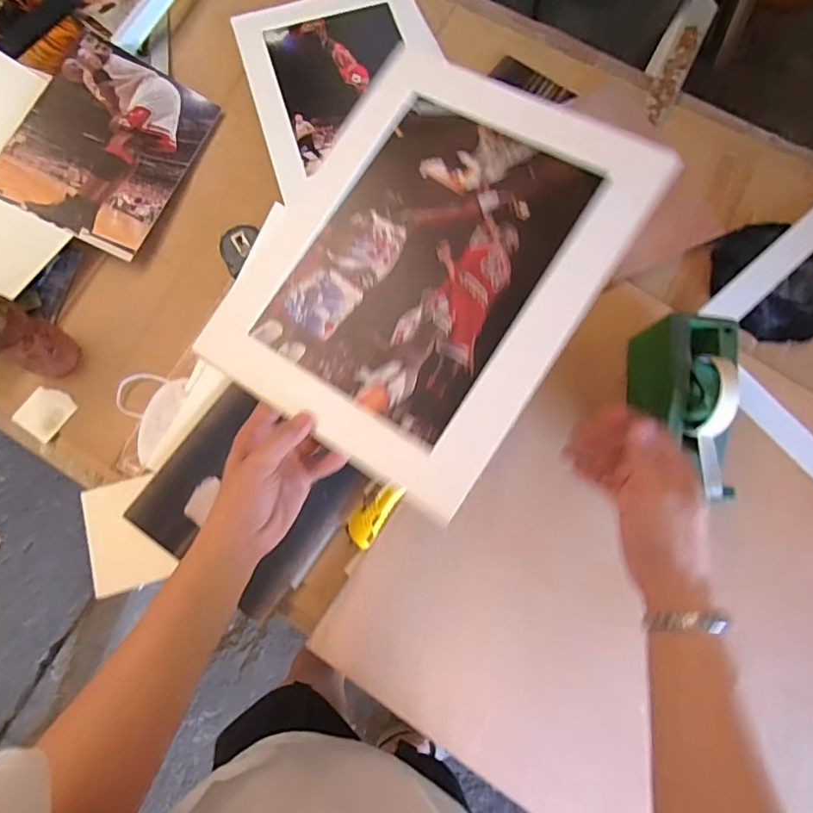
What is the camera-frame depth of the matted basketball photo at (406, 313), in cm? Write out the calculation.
Edge pixels: (544, 101), (319, 443)
Actual size parallel to the image plane ≈ 34.2 cm
Size in the image = √((544 − 319)² + (443 − 101)²) = 409 px
Focal length ≈ 520 px
Distance from the camera = focal length × actual size / size in the image = 520 × 34.2 / 409 = 43.5 cm
